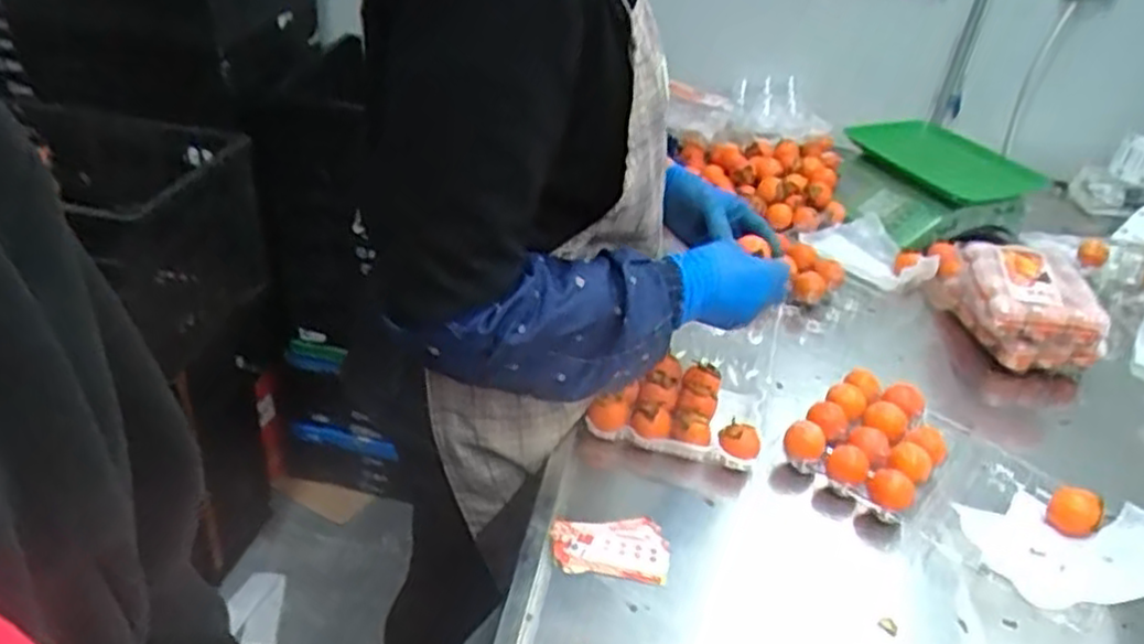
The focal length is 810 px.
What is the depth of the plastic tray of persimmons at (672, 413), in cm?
88.1
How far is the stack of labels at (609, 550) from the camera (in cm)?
72.7
